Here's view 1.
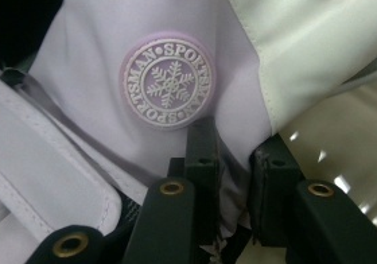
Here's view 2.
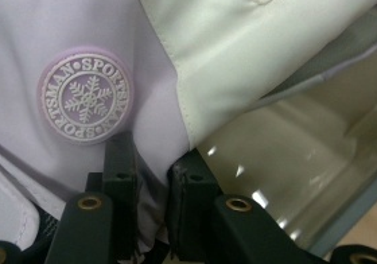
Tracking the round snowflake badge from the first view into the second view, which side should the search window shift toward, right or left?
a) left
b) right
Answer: a)
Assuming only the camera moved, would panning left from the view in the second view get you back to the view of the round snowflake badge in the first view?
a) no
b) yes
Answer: b)
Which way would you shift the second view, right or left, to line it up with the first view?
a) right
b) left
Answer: a)
